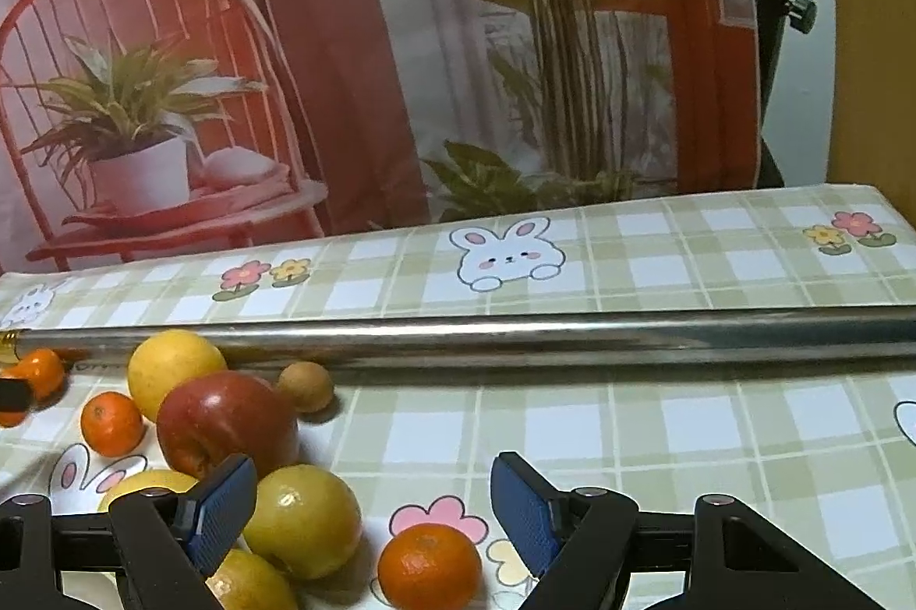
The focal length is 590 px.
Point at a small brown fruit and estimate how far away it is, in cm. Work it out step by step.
Location: (305, 386)
Edge pixels: (289, 365), (327, 408)
Span in pixels = √((327 − 289)² + (408 − 365)²) = 57 px
Actual span ≈ 2.9 cm
Depth = focal length × actual span ÷ span in pixels = 590 × 2.9 ÷ 57 = 30.0 cm
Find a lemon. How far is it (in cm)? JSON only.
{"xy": [174, 363], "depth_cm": 28.9}
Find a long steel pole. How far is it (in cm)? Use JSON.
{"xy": [556, 331], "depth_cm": 26.6}
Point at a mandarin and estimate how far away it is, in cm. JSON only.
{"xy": [110, 424], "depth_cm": 29.7}
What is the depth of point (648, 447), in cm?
22.9
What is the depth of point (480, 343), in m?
0.278
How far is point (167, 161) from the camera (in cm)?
63.4
